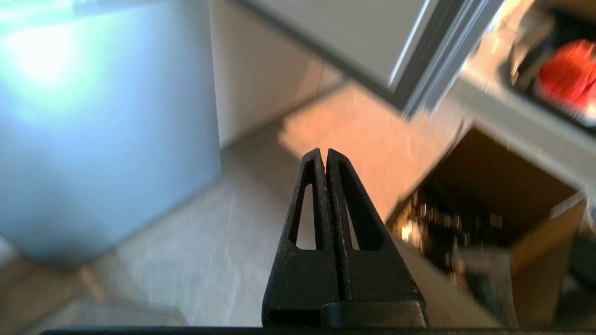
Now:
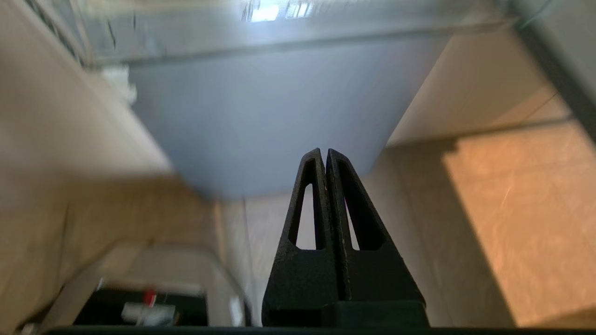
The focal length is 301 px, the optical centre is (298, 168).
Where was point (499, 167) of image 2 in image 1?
[407, 186]
